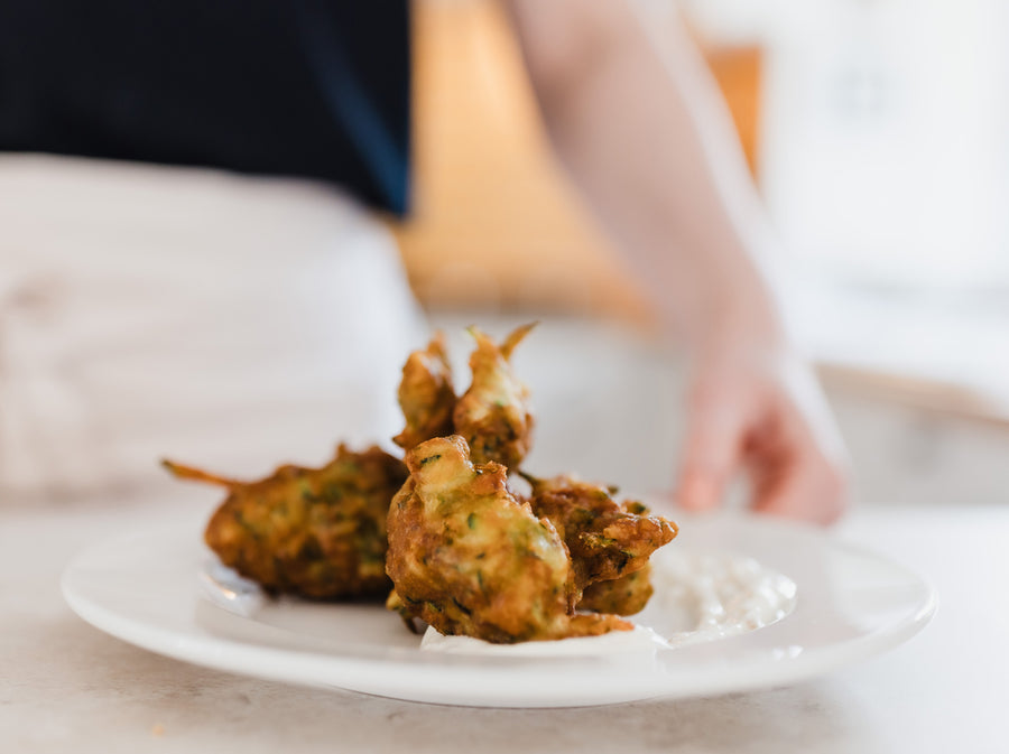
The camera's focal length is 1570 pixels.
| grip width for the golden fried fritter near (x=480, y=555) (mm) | 46 |
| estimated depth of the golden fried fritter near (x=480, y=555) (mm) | 463 |
